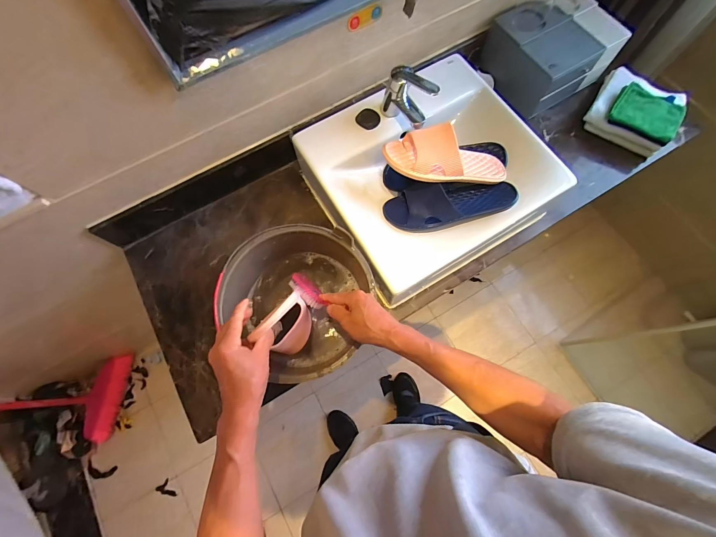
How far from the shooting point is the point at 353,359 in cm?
138.2

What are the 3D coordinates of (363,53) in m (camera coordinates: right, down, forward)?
(0.013, -0.451, 0.675)

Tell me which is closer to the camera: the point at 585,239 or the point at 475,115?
the point at 475,115

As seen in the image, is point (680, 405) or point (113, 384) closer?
point (680, 405)

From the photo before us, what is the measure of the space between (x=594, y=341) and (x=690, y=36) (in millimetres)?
1075

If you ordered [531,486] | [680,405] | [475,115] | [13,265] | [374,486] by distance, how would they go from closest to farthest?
[531,486]
[374,486]
[475,115]
[13,265]
[680,405]

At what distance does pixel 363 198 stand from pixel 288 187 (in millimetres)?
215

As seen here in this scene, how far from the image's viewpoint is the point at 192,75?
0.514 m

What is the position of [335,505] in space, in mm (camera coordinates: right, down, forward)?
(-24, 245, 332)

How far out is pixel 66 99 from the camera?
0.491 metres

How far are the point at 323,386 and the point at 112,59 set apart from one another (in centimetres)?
123.6

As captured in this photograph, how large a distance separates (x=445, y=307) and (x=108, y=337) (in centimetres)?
143.2

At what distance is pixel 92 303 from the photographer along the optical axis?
4.131 feet

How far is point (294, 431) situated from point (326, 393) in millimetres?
193

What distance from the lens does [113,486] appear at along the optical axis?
131.6 cm

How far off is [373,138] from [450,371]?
1.641 ft

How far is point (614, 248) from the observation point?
1.263 meters

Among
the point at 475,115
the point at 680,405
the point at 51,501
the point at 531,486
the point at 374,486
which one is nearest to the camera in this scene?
the point at 531,486

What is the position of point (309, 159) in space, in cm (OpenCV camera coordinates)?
(-10.3, -23.3, 68.7)

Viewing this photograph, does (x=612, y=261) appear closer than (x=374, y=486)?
No

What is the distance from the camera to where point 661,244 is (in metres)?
1.207

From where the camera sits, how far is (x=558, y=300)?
1.459 metres

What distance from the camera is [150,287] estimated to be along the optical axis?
78.1 cm
